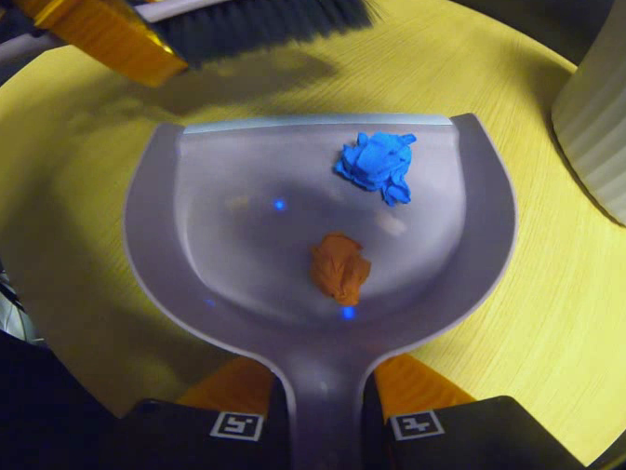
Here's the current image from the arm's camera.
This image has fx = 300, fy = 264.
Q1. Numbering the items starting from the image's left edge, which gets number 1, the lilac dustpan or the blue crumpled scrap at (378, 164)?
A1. The lilac dustpan.

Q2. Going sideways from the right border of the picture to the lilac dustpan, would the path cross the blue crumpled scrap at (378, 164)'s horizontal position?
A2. Yes.

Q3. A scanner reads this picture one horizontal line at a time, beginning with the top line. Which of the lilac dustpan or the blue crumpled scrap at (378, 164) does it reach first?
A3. The blue crumpled scrap.

